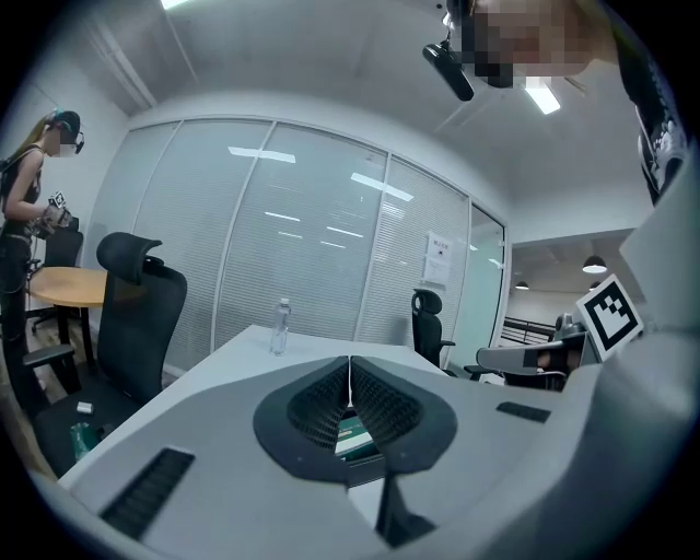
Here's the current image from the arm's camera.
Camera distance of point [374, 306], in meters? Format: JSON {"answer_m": 1.286}
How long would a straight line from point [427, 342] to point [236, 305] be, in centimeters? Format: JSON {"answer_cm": 132.6}
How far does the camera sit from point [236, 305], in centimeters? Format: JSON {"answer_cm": 104.5}
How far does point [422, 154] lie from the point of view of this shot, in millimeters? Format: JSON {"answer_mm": 1395}
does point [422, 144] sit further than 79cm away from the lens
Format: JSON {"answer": true}
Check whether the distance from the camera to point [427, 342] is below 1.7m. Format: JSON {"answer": true}
